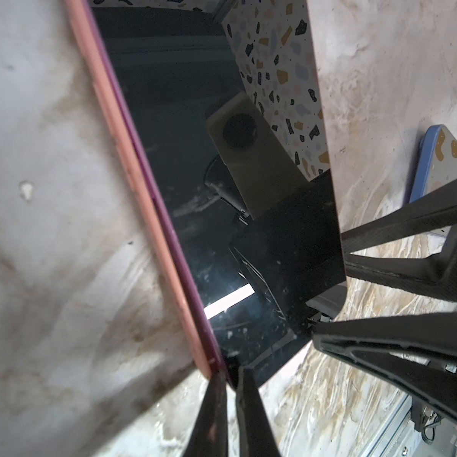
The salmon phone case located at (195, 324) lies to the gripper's left.
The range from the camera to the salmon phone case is 8.5 cm.
